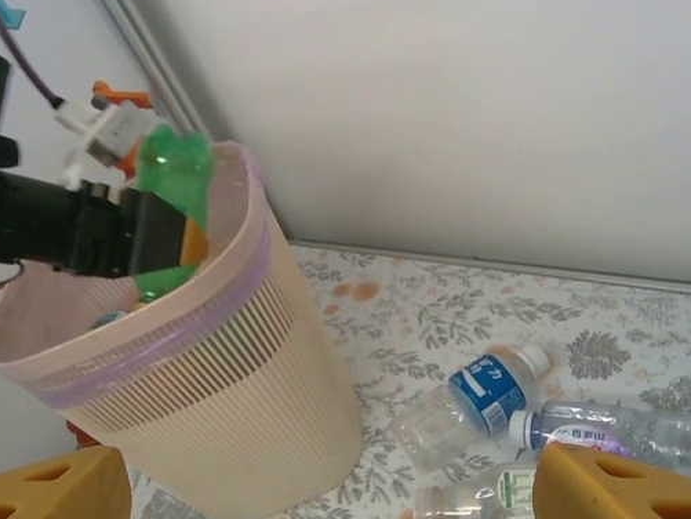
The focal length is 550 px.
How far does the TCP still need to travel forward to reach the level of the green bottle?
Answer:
Close to 329 mm.
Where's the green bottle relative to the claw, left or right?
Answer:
My answer: left.
